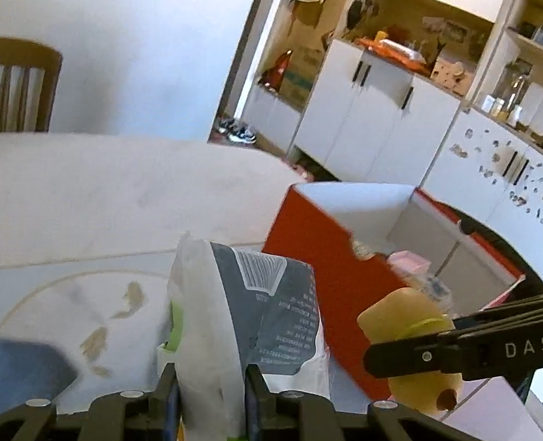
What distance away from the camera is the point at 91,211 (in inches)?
17.73

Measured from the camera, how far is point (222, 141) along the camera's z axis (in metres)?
2.98

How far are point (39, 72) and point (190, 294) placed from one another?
1.16 metres

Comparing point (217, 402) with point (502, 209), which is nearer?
point (217, 402)

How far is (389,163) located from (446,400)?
2.24 metres

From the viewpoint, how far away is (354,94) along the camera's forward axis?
8.134ft

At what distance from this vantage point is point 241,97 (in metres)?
3.24

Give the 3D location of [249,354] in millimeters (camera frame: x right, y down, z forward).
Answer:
(-6, 41, 127)

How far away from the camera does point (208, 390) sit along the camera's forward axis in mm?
119

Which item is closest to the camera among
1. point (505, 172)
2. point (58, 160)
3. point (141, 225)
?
point (141, 225)

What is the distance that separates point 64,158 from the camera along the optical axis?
52.7 centimetres

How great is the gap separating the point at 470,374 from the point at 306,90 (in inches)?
110.56

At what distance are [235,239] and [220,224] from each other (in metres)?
0.03

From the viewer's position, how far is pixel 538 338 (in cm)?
14.3

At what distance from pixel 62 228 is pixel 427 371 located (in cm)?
36.8

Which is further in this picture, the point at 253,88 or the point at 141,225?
the point at 253,88

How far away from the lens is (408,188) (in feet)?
1.98

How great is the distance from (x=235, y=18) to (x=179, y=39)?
20.6 centimetres

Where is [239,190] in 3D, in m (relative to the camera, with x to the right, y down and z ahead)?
(-0.047, -0.044, 0.631)

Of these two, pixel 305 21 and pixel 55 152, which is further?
pixel 305 21

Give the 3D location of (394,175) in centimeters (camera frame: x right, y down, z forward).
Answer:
(68.6, -26.1, 231.6)

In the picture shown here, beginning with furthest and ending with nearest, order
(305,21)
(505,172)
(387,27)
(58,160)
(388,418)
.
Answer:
(305,21) > (387,27) > (505,172) > (58,160) > (388,418)

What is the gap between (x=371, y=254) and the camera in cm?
36.7
